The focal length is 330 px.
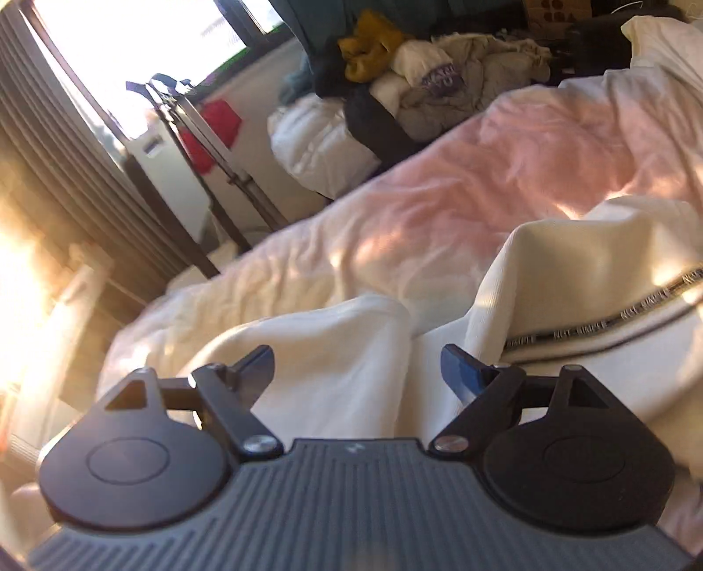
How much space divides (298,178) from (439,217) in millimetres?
649

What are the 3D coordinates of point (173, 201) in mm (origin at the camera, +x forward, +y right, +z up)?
(747, -486, 196)

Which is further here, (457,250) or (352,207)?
(352,207)

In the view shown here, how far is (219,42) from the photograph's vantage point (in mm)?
1121

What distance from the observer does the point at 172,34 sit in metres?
1.028

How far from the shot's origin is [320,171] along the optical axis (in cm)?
83.8

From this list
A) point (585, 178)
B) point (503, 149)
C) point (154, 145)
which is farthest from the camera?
point (154, 145)

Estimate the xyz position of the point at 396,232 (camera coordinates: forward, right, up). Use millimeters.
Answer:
(326, 39, 44)

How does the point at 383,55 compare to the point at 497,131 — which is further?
the point at 383,55

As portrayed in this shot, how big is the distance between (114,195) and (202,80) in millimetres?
688

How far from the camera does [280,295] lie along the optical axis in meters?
0.374

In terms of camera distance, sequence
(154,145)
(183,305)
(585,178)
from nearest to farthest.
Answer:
(585,178)
(183,305)
(154,145)

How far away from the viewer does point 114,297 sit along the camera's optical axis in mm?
1337

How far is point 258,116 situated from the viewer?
1.224 meters

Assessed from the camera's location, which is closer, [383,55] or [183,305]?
[183,305]

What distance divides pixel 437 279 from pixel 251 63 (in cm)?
137.6

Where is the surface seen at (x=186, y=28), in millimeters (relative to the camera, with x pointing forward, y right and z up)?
(1030, -801, 1155)

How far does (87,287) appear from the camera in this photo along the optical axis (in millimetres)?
1169

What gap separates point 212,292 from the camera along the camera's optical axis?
1.466ft

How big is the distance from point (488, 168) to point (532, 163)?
4.9cm

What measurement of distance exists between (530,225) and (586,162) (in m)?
0.143

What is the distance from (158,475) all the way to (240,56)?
1.555 m

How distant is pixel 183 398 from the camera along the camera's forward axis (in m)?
0.073
